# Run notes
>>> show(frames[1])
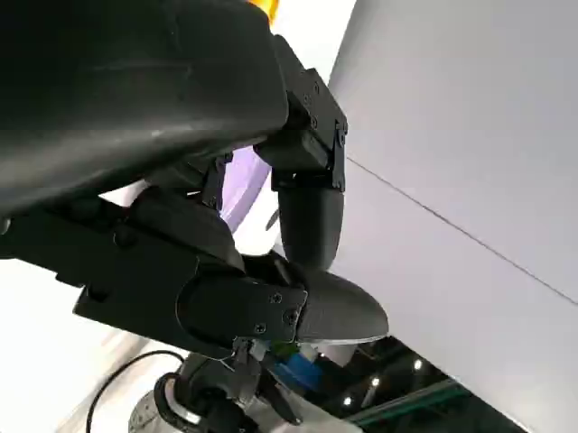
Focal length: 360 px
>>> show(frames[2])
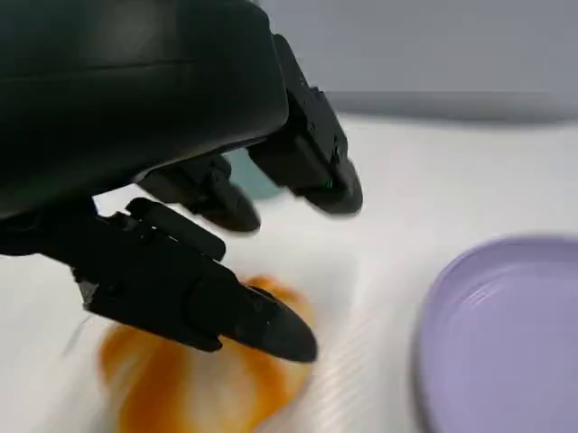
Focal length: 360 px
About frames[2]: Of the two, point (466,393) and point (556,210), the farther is point (556,210).
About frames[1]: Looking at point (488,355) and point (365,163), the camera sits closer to point (365,163).
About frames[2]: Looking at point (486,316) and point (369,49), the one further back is point (369,49).
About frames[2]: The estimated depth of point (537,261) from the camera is 0.263 metres.
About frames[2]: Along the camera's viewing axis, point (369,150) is 0.412 metres out.
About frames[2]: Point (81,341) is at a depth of 0.247 metres.
